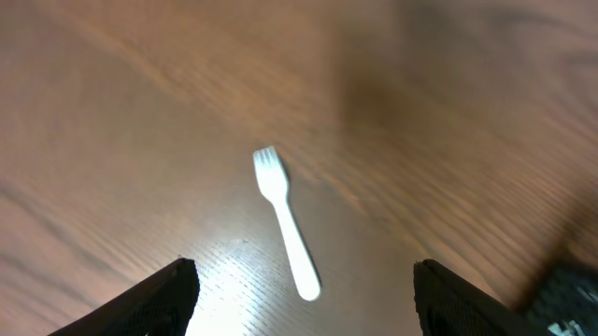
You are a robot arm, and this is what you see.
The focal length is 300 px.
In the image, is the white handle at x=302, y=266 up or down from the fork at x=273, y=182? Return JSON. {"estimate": "down"}
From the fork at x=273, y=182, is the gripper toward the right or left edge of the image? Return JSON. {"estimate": "right"}
